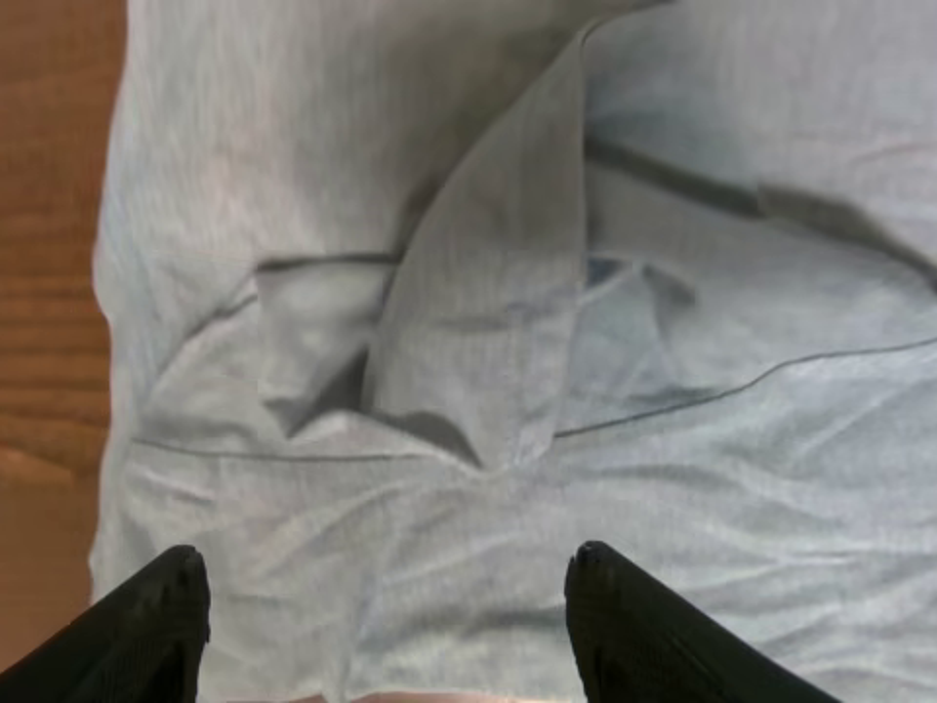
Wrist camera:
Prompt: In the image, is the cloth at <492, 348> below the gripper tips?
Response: No.

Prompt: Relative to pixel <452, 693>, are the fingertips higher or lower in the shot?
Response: Higher.

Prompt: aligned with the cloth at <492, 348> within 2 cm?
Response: No.

